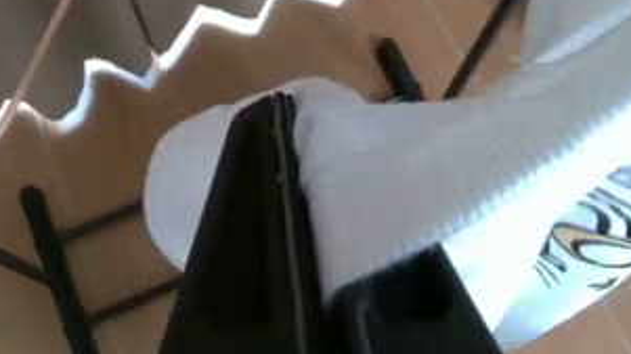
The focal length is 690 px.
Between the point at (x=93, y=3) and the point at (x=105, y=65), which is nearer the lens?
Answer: the point at (x=93, y=3)
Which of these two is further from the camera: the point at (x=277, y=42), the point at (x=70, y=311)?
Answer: the point at (x=277, y=42)
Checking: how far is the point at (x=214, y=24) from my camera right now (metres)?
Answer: 1.37 m
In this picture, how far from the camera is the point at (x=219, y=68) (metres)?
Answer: 1.36 m
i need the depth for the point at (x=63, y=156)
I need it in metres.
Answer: 1.29 m
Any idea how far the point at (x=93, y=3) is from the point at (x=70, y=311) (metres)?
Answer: 0.54 m
